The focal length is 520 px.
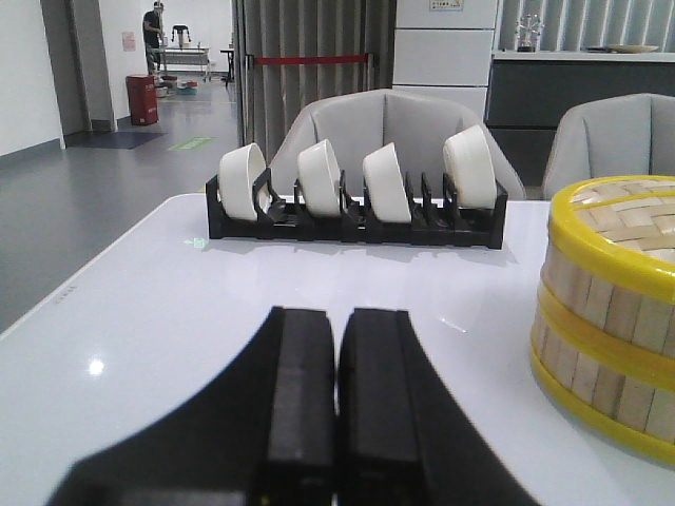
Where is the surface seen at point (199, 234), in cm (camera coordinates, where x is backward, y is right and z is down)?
(-74.0, -19.8, 0.7)

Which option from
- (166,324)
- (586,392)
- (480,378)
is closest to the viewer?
(586,392)

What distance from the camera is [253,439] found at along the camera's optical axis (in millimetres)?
70

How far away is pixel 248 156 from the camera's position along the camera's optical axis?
2.343ft

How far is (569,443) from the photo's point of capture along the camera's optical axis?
0.365m

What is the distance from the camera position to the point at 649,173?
1.046 m

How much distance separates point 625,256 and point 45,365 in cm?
45.9

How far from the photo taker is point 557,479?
13.21 inches

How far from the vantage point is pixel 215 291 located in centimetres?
57.7

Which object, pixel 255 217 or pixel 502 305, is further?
pixel 255 217

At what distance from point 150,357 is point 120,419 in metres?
0.078

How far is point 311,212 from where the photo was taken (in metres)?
0.726

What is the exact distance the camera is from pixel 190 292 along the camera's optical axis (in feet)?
1.883

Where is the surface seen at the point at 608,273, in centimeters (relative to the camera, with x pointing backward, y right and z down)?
(-34.3, 17.7, 2.9)

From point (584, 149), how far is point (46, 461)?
1007 mm

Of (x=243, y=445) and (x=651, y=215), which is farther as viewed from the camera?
(x=651, y=215)

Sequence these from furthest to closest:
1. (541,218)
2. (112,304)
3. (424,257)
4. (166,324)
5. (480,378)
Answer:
(541,218) → (424,257) → (112,304) → (166,324) → (480,378)

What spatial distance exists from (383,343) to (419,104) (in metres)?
0.991

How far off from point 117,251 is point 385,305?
36.6cm

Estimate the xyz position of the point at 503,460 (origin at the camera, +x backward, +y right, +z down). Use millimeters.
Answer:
(-350, 111, 155)

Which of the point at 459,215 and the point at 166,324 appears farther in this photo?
the point at 459,215

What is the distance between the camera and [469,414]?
392 mm

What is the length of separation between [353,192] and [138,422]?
0.718m
